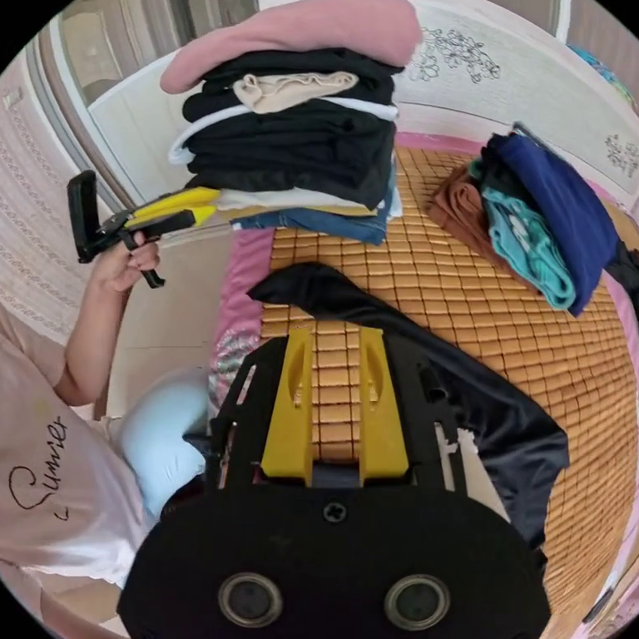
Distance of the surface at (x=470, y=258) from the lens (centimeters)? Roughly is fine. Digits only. 38
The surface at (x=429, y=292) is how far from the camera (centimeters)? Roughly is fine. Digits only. 36
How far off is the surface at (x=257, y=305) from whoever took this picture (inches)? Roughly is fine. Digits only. 15
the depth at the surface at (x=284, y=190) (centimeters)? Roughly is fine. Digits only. 32
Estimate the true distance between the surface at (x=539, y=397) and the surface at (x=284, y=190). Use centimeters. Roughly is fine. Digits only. 52
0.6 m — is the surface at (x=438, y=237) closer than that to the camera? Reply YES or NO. YES.
